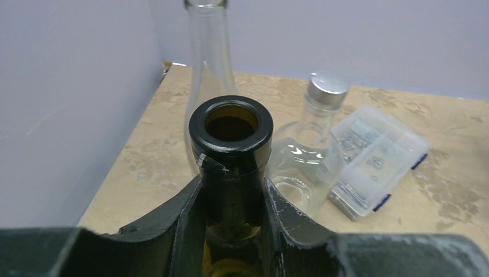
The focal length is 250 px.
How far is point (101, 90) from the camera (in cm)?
41.9
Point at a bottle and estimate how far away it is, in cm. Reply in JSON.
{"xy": [213, 77], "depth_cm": 22.2}
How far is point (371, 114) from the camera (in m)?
0.470
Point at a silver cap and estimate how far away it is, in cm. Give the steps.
Pixel: (328, 86)
Endpoints: (309, 83), (347, 92)
Span in pixels = sqrt((347 - 309)^2 + (92 - 83)^2) = 39 px
Real span ≈ 3.1 cm
Depth = focal length * real span / span in pixels = 250 * 3.1 / 39 = 19.9 cm
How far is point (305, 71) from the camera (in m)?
0.596
